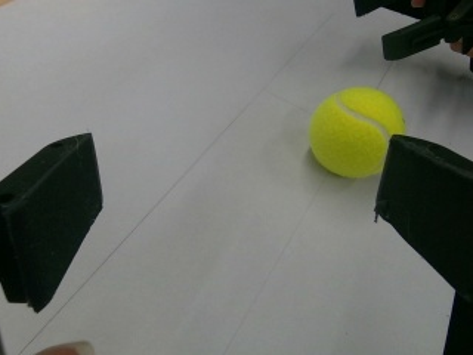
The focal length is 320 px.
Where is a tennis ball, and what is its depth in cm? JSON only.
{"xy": [356, 122], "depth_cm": 21.2}
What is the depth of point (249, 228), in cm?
22.6
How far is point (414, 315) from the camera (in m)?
0.20
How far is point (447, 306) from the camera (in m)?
0.21
